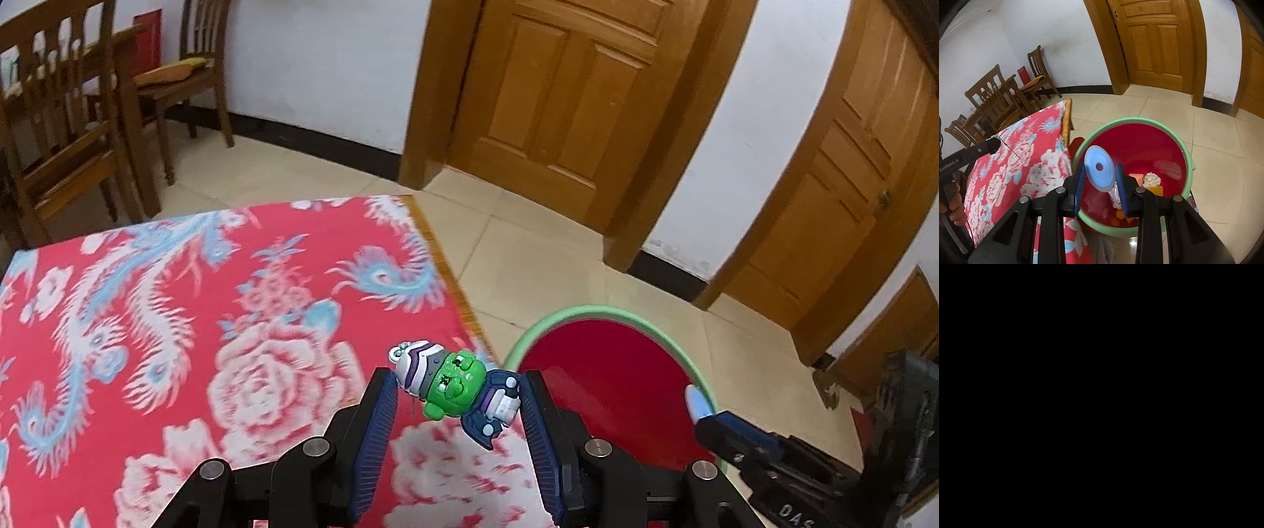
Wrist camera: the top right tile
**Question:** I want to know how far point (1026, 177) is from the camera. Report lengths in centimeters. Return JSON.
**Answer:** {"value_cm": 23.2}

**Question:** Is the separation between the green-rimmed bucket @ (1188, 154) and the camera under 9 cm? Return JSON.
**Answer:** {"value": false}

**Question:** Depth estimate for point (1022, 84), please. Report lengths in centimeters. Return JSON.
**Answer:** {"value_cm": 204.5}

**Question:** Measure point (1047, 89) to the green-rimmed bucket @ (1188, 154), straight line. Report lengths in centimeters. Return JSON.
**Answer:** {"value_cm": 230.3}

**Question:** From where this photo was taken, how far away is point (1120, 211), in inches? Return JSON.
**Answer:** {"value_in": 13.3}

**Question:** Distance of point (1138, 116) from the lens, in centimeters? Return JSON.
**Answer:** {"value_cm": 107.7}

